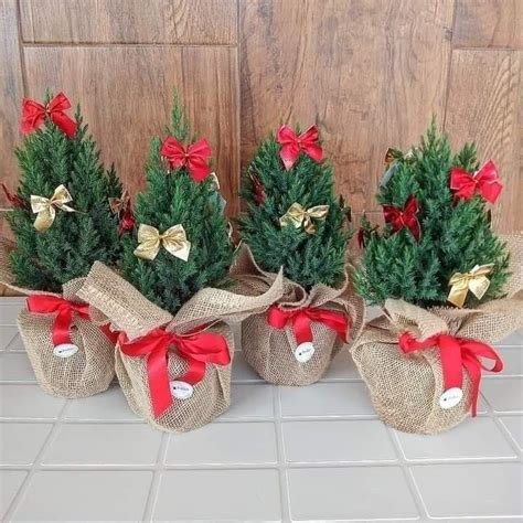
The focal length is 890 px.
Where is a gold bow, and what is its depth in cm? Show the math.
Location: (159, 239)
Endpoints: (138, 241), (190, 243)
Apparent size = sqrt((190 - 138)**2 + (243 - 241)**2) = 52 px
Physical size ~ 5.9 cm
Distance = focal length * physical size / apparent size = 890 * 5.9 / 52 = 101.0 cm
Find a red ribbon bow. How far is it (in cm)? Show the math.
Location: (185, 350)
Endpoints: (124, 353), (227, 347)
Apparent size = sqrt((227 - 124)**2 + (353 - 347)**2) = 103 px
Physical size ~ 12.2 cm
Distance = focal length * physical size / apparent size = 890 * 12.2 / 103 = 105.4 cm
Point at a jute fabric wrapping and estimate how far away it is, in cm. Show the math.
Location: (183, 322)
Endpoints: (91, 271), (230, 397)
Apparent size = sqrt((230 - 91)**2 + (397 - 271)**2) = 188 px
Physical size ~ 21.8 cm
Distance = focal length * physical size / apparent size = 890 * 21.8 / 188 = 103.2 cm
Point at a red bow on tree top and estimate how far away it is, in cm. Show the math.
Location: (50, 111)
Endpoints: (22, 114), (75, 123)
Apparent size = sqrt((75 - 22)**2 + (123 - 114)**2) = 54 px
Physical size ~ 6.6 cm
Distance = focal length * physical size / apparent size = 890 * 6.6 / 54 = 108.8 cm
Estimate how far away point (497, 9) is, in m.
1.264
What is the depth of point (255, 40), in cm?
127.3
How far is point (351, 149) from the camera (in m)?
1.324
